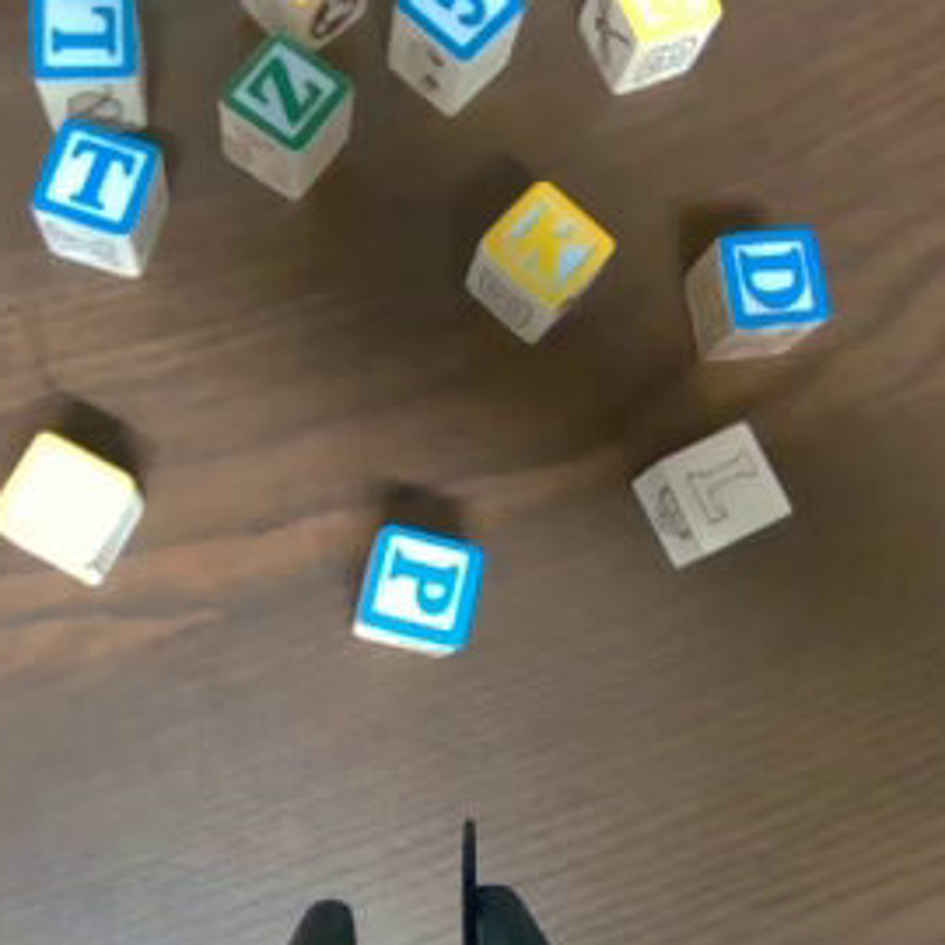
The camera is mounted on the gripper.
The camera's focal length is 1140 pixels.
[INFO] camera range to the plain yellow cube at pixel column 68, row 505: 31 cm
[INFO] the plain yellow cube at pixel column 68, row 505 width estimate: 3 cm
